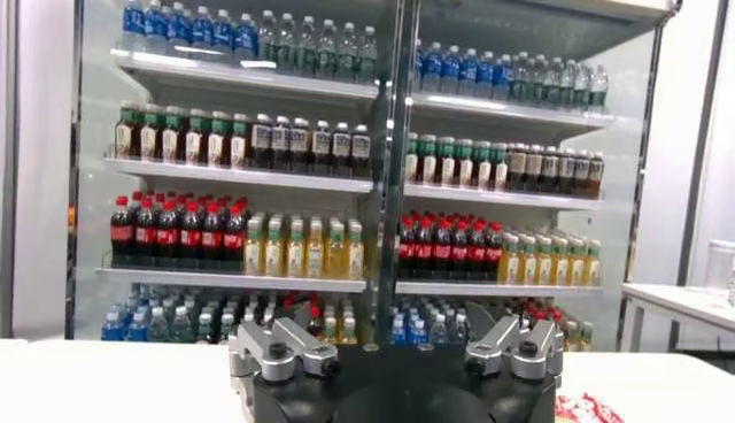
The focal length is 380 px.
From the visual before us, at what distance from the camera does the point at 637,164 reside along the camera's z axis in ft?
4.65

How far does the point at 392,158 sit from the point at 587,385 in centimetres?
87.5

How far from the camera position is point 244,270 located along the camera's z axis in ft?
4.27

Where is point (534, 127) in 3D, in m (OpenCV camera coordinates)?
(0.732, -0.397, 1.654)

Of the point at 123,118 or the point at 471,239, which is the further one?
the point at 471,239

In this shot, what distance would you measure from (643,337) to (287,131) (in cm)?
246.1

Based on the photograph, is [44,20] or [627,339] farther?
[44,20]

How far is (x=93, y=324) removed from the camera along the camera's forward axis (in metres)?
1.24

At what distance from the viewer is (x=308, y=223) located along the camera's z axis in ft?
4.70

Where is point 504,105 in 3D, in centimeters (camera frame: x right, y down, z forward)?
(53.6, -43.9, 147.6)

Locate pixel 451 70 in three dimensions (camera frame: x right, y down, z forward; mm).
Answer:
(318, -554, 1427)

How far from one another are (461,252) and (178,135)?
1.08 metres

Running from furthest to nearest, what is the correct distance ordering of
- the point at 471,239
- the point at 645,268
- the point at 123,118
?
the point at 645,268, the point at 471,239, the point at 123,118

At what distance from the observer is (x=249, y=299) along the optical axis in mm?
1490

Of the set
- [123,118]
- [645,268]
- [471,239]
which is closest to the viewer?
[123,118]

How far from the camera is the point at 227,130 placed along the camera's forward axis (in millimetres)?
1293

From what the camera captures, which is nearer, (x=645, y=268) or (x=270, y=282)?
(x=270, y=282)

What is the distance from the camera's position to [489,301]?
5.498ft

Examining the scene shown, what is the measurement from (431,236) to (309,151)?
54.8 centimetres

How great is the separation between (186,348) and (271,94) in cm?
108.1

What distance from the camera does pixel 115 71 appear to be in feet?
4.11

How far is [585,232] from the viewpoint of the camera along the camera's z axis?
164.5 cm

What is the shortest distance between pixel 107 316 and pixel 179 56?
0.91 meters
